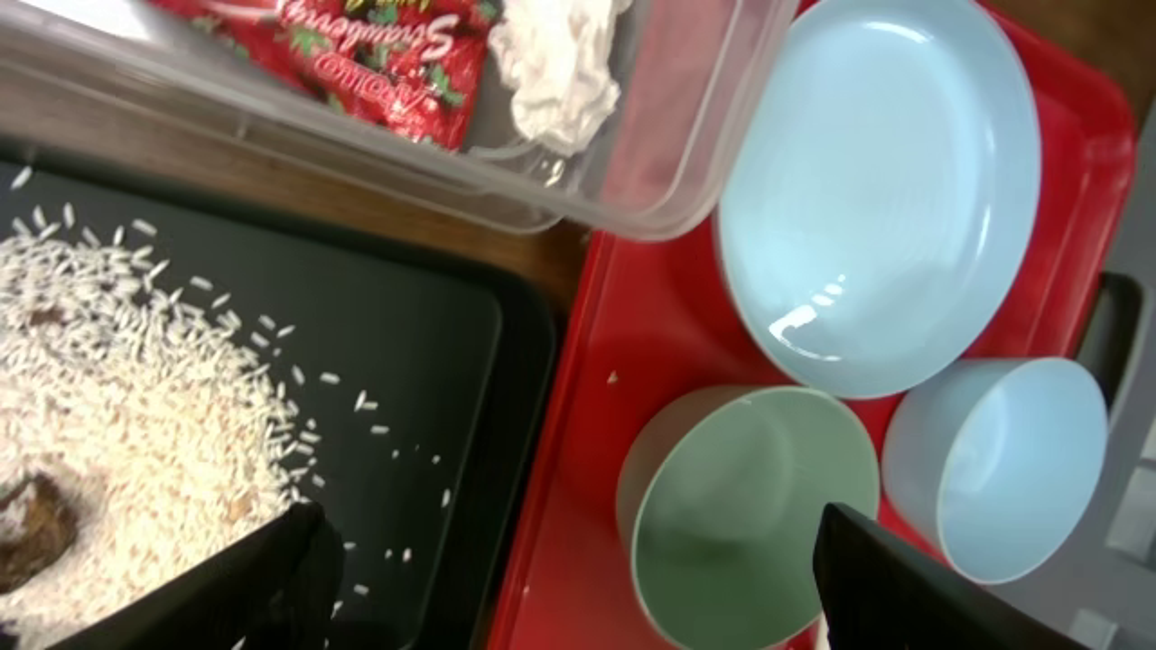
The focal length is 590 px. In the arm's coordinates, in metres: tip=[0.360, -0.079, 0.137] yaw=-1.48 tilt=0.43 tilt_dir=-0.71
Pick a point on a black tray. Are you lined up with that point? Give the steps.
Black tray: pixel (419, 322)
Where the gripper would land: (459, 355)
Error right in the image ≈ -0.015 m
Error up in the image ≈ 0.013 m
Image right, in the arm's axes = (cos(yaw), sin(yaw)) = (cos(-1.48), sin(-1.48)) = (0.091, -0.996)
Image up, in the arm's axes = (-sin(yaw), cos(yaw)) = (0.996, 0.091)
Move = error right × image right + error up × image up = -0.015 × (0.091, -0.996) + 0.013 × (0.996, 0.091) = (0.012, 0.016) m
Goal = tip + move = (0.360, -0.079) + (0.012, 0.016) = (0.372, -0.063) m
Length of the move = √(0.012² + 0.016²) = 0.02000 m
Lined up (within 0.02 m)? 0.02000 ≥ 0.02, so no
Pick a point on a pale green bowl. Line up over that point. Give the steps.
Pale green bowl: pixel (748, 454)
Where the gripper would land: (459, 355)
Error right in the image ≈ 0.136 m
Error up in the image ≈ -0.056 m
Image right, in the arm's axes = (cos(yaw), sin(yaw)) = (cos(-1.48), sin(-1.48)) = (0.091, -0.996)
Image up, in the arm's axes = (-sin(yaw), cos(yaw)) = (0.996, 0.091)
Move = error right × image right + error up × image up = 0.136 × (0.091, -0.996) + (-0.056) × (0.996, 0.091) = (-0.043, -0.141) m
Goal = tip + move = (0.360, -0.079) + (-0.043, -0.141) = (0.317, -0.220) m
Length of the move = √((-0.043)² + (-0.141)²) = 0.147 m
Lined up already (within 0.02 m)? 0.147 ≥ 0.02, so no
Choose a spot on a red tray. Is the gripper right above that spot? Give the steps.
Red tray: pixel (656, 336)
Where the gripper would land: (459, 355)
Error right in the image ≈ 0.086 m
Error up in the image ≈ 0.003 m
Image right, in the arm's axes = (cos(yaw), sin(yaw)) = (cos(-1.48), sin(-1.48)) = (0.091, -0.996)
Image up, in the arm's axes = (-sin(yaw), cos(yaw)) = (0.996, 0.091)
Move = error right × image right + error up × image up = 0.086 × (0.091, -0.996) + 0.003 × (0.996, 0.091) = (0.011, -0.085) m
Goal = tip + move = (0.360, -0.079) + (0.011, -0.085) = (0.371, -0.164) m
Length of the move = √(0.011² + (-0.085)²) = 0.086 m
Lined up (within 0.02 m)? 0.086 ≥ 0.02, so no
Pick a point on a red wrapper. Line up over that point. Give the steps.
Red wrapper: pixel (383, 56)
Where the gripper would land: (459, 355)
Error right in the image ≈ -0.025 m
Error up in the image ≈ 0.106 m
Image right, in the arm's axes = (cos(yaw), sin(yaw)) = (cos(-1.48), sin(-1.48)) = (0.091, -0.996)
Image up, in the arm's axes = (-sin(yaw), cos(yaw)) = (0.996, 0.091)
Move = error right × image right + error up × image up = -0.025 × (0.091, -0.996) + 0.106 × (0.996, 0.091) = (0.103, 0.035) m
Goal = tip + move = (0.360, -0.079) + (0.103, 0.035) = (0.463, -0.044) m
Length of the move = √(0.103² + 0.035²) = 0.109 m
Lined up already (within 0.02 m)? 0.109 ≥ 0.02, so no
